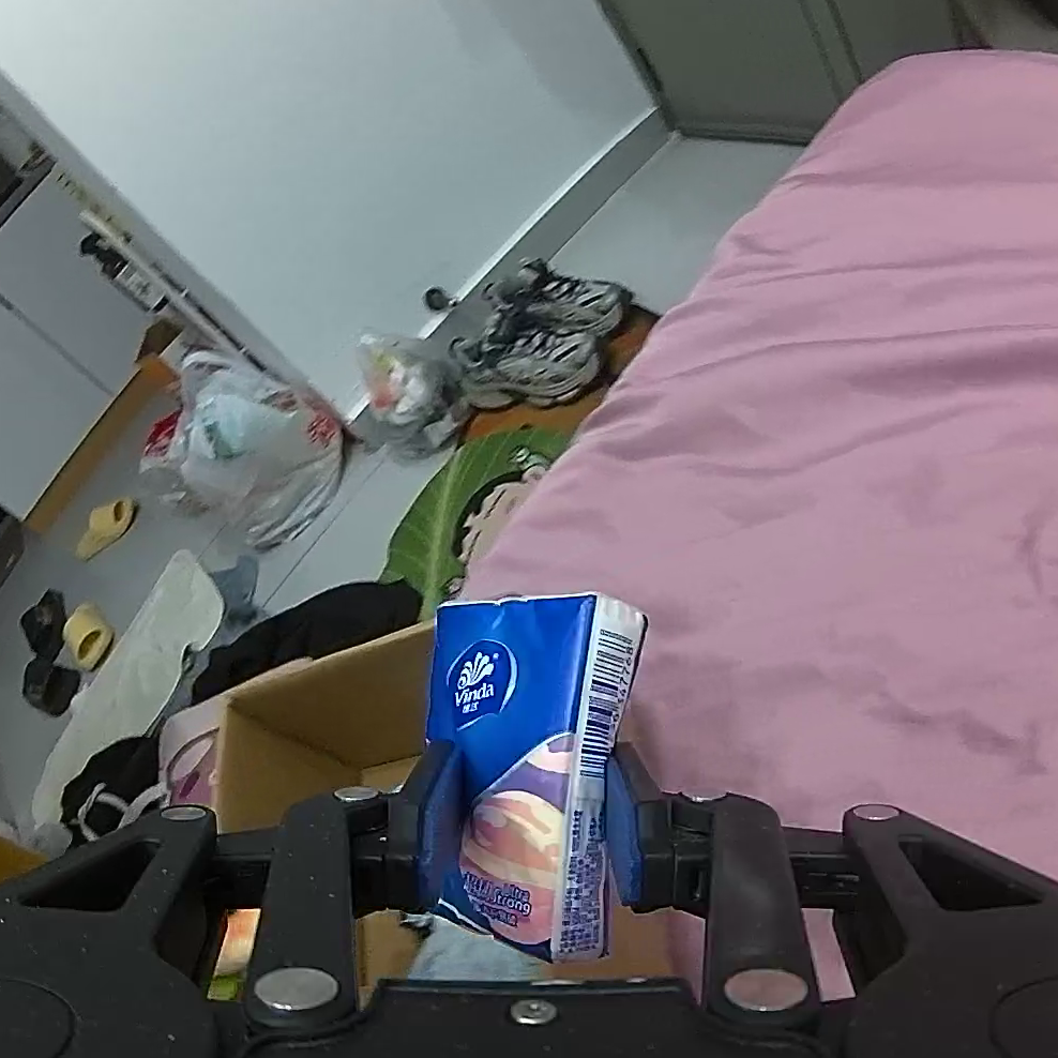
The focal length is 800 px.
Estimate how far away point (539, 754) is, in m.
0.13
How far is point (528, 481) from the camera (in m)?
1.11
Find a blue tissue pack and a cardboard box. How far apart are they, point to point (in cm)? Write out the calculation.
Blue tissue pack: pixel (531, 675), depth ≈ 13.5 cm
Cardboard box: pixel (347, 719), depth ≈ 34.1 cm
Difference across the image ≈ 9.4 cm
Depth difference = 34.1 − 13.5 = 20.6 cm
Total distance = √(difference across the image² + depth difference²) = √(9.4² + 20.6²) = 22.6 cm
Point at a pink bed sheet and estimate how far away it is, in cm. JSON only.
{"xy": [978, 501], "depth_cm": 28.8}
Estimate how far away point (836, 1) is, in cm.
91.4
